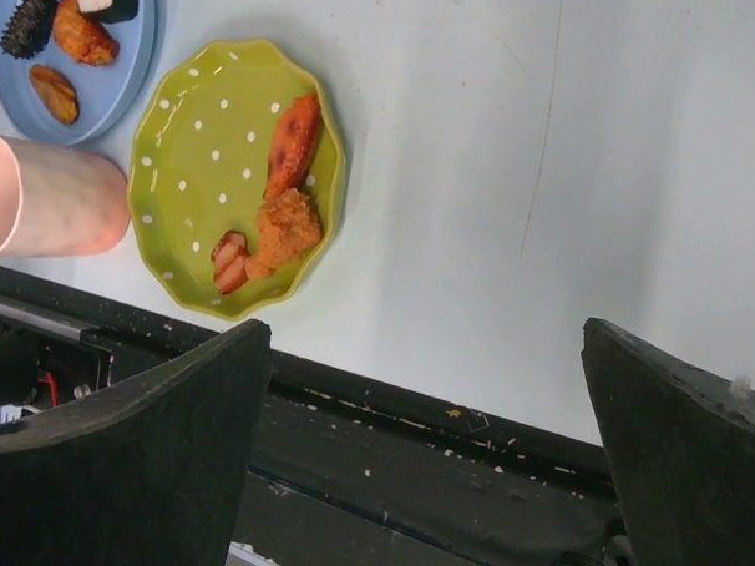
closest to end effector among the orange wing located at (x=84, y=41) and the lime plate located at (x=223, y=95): The lime plate
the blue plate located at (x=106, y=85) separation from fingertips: 438 millimetres
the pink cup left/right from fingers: Left: 274 millimetres
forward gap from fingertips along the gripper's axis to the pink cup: 194 millimetres
